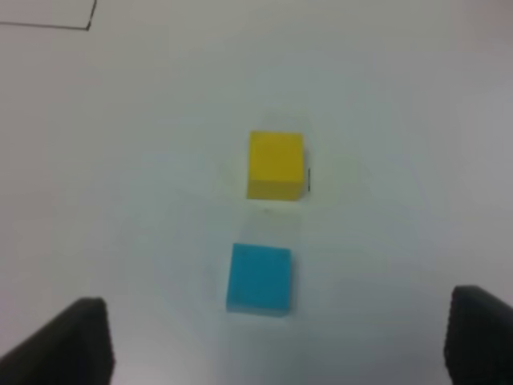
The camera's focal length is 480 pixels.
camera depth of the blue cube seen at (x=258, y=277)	30.5 cm
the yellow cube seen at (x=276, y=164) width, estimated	4.0 cm
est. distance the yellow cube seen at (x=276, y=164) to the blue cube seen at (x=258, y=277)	8.0 cm
